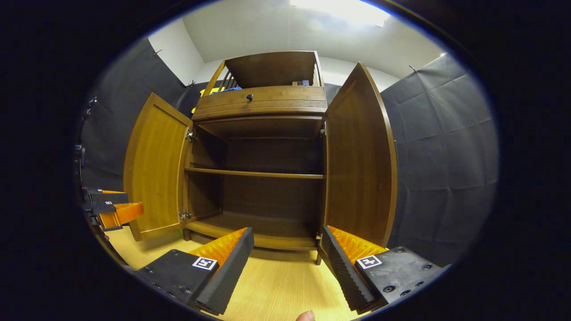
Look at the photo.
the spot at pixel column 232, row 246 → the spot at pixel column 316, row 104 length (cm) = 52.2
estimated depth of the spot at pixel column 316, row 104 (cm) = 47.2
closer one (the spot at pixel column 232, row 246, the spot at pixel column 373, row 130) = spot at pixel column 232, row 246
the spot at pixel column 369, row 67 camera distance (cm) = 183.8
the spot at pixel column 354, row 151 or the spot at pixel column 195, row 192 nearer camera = spot at pixel column 354, row 151
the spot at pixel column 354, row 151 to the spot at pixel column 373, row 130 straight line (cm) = 7.8
